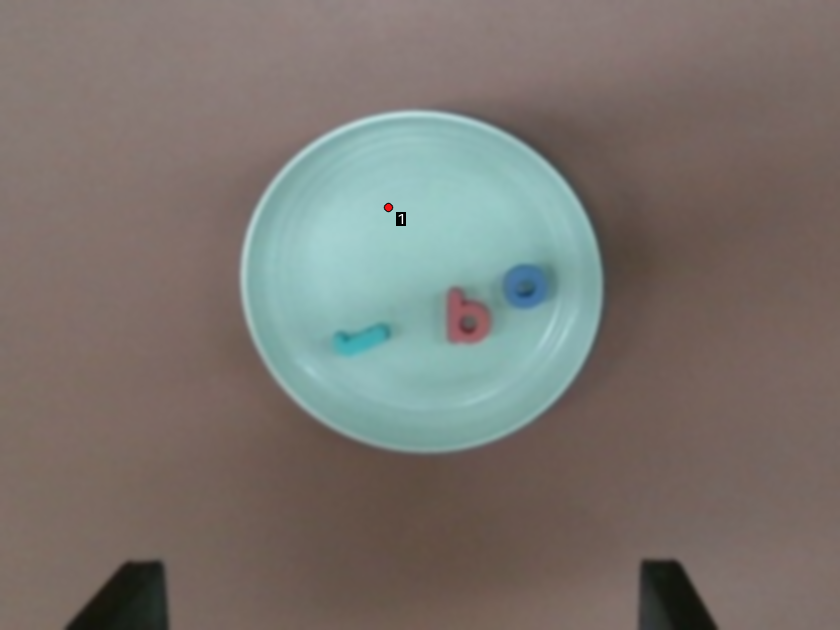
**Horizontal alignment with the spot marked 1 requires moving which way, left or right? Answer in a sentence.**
I'm going with left.

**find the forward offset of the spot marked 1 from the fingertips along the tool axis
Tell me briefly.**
28.9 cm more.

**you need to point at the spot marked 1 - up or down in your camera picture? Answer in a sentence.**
That's a move up.

